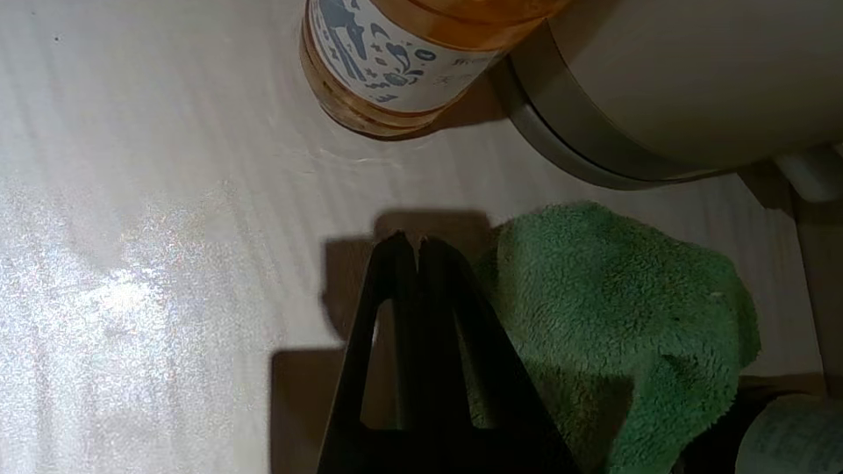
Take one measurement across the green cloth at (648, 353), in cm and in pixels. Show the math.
Actual size ~ 8.3 cm
Edge pixels: (568, 204), (694, 437)
Size in pixels = sqrt((694 - 568)**2 + (437 - 204)**2) = 265 px
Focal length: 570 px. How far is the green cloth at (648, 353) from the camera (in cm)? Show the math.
Distance from the camera = focal length * actual size / size in pixels = 570 * 8.3 / 265 = 17.9 cm
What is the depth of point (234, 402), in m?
0.23
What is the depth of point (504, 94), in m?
0.24
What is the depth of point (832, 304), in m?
0.27
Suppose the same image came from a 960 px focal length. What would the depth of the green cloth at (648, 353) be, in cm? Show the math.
Distance from the camera = focal length * actual size / size in pixels = 960 * 8.3 / 265 = 30.1 cm
